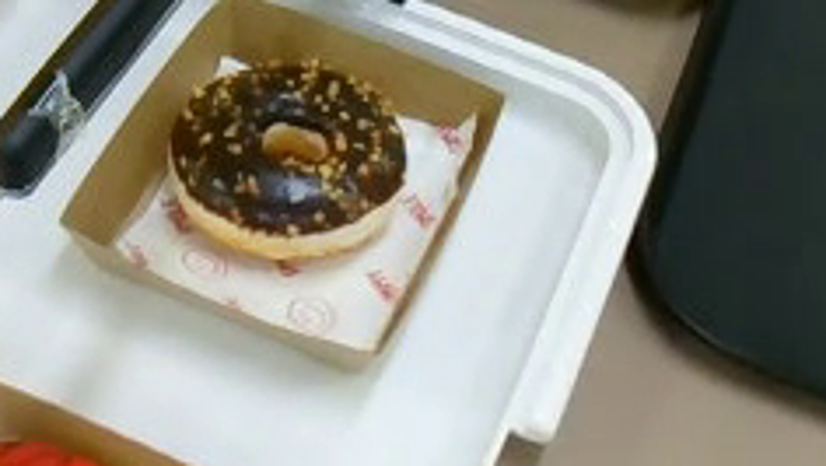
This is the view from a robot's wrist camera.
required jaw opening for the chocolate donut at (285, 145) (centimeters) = 9.0
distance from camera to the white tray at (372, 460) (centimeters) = 44.6
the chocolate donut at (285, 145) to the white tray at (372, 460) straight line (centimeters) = 12.9
